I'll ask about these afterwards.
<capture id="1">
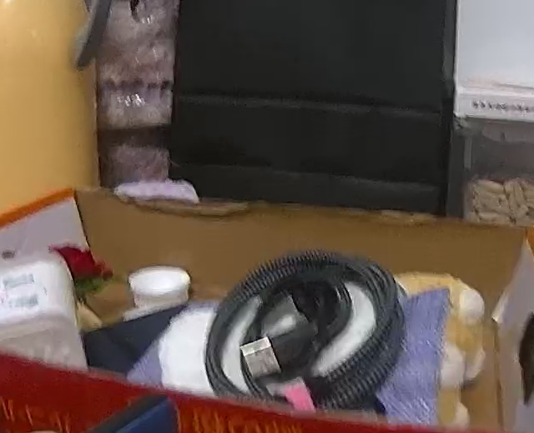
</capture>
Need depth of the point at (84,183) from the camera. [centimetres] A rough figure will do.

51

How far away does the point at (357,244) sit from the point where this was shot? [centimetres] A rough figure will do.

39

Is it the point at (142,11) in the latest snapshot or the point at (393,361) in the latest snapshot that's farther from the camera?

point at (142,11) in the latest snapshot

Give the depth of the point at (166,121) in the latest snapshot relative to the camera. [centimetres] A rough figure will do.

59

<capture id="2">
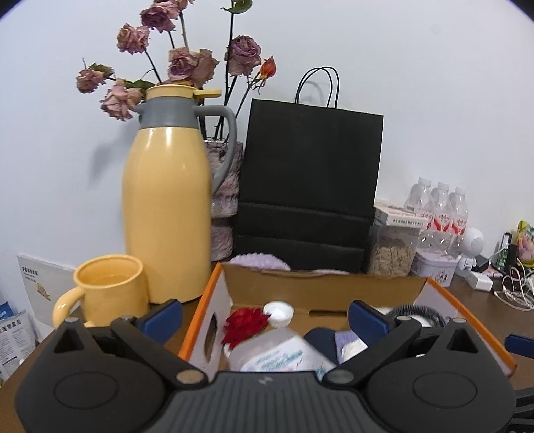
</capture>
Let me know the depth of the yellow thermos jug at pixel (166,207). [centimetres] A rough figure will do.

31

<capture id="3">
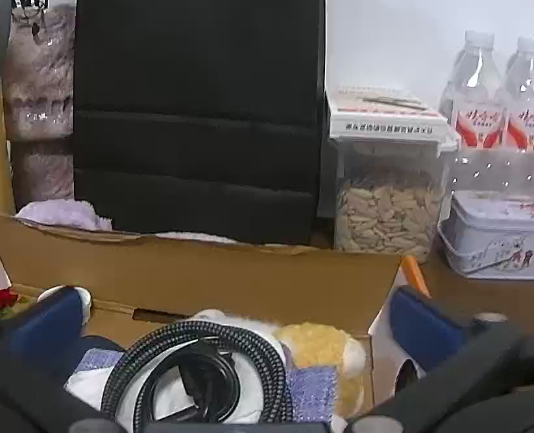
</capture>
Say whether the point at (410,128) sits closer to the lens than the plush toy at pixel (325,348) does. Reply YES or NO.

NO

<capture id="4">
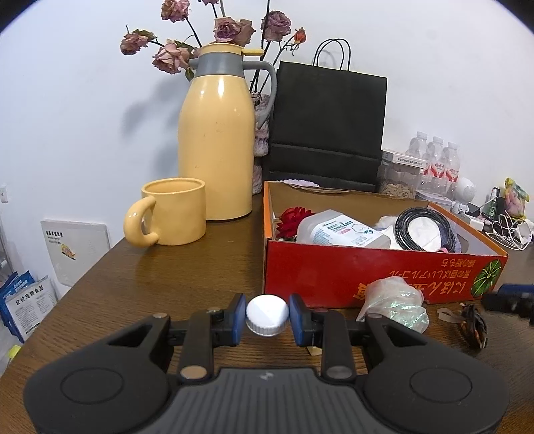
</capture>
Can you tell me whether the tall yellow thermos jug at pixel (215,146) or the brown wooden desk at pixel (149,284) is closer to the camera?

brown wooden desk

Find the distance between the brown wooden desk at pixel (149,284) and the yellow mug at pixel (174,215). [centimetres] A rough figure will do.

10

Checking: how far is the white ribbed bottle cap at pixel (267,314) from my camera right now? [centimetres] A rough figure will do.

13

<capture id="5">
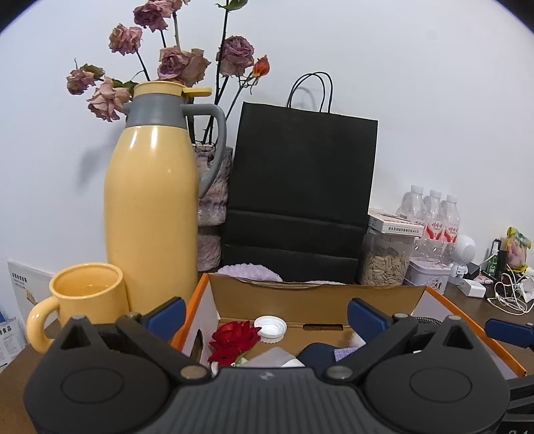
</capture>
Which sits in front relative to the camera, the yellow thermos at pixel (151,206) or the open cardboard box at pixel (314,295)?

yellow thermos

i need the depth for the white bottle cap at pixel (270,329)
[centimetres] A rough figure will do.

29

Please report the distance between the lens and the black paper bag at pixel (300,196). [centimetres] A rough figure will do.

43

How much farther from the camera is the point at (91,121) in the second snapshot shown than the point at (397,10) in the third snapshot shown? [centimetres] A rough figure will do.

8

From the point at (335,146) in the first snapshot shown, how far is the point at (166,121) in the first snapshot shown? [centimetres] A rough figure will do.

17

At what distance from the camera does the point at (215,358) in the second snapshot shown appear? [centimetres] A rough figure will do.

23

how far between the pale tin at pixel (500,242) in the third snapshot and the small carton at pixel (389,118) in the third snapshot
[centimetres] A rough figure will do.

16

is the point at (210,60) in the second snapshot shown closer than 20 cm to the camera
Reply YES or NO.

NO

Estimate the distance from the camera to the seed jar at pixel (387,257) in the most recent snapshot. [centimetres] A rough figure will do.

44

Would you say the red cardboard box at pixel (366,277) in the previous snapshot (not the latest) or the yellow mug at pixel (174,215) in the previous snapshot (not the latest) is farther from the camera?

yellow mug

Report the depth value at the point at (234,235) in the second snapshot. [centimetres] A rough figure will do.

50

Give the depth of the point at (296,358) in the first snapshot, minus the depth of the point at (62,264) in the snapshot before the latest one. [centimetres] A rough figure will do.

-57

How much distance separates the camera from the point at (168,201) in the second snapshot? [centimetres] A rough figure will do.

31

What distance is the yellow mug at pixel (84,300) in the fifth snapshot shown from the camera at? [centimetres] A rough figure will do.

19

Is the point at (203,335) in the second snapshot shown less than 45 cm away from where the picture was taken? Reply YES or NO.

YES

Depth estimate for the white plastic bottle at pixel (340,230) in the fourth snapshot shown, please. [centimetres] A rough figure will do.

24

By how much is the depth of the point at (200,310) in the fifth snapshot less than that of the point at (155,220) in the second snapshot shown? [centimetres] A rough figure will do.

7

